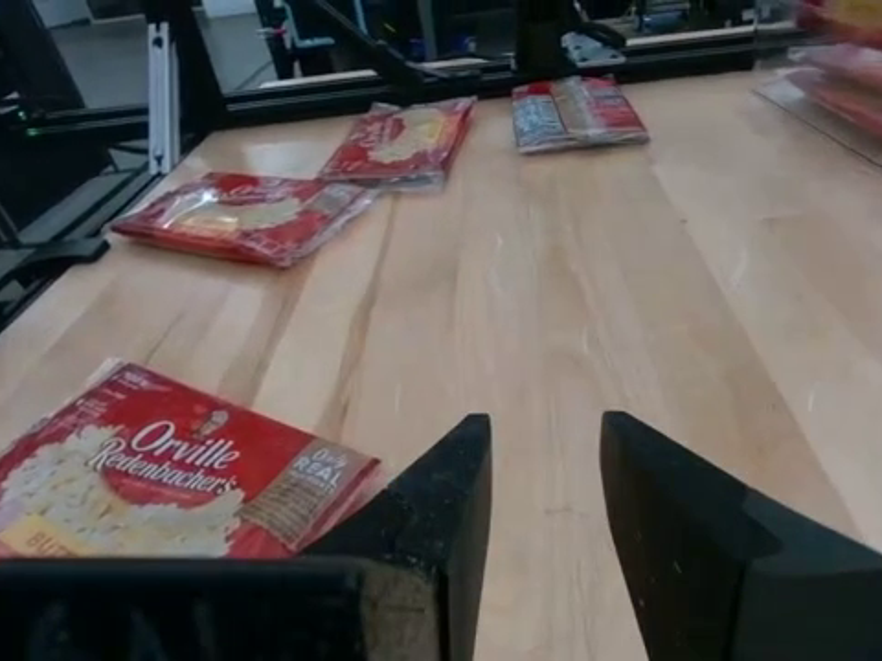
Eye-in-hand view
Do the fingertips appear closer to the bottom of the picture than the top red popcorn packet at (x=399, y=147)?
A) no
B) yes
B)
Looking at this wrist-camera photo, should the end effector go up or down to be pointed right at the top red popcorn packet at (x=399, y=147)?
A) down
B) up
B)
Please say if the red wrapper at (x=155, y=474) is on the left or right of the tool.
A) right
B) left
B)
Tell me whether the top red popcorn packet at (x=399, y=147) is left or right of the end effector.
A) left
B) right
A)
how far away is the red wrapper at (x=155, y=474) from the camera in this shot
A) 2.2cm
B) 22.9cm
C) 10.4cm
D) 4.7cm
B)
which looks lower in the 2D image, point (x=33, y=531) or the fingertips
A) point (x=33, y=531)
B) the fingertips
A)
